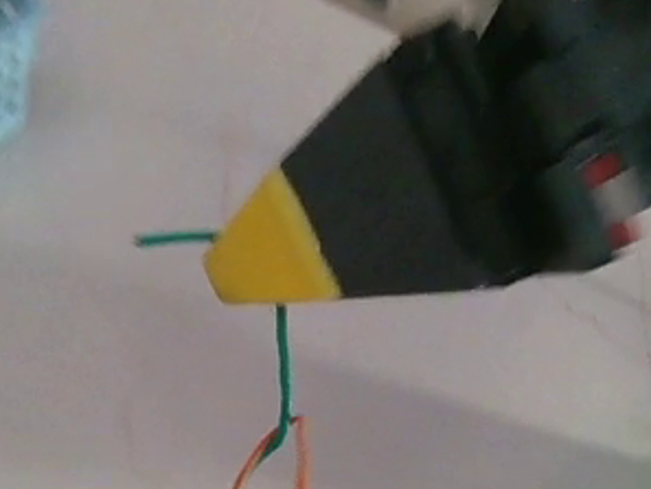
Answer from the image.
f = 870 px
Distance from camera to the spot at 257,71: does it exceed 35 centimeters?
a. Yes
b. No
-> a
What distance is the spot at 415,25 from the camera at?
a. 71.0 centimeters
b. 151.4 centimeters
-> a
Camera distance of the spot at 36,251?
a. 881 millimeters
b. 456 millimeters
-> b
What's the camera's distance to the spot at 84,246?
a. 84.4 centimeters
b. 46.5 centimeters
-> b
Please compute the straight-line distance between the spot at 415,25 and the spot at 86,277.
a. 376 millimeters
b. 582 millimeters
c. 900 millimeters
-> a
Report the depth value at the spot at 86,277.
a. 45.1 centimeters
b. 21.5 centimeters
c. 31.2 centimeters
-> a
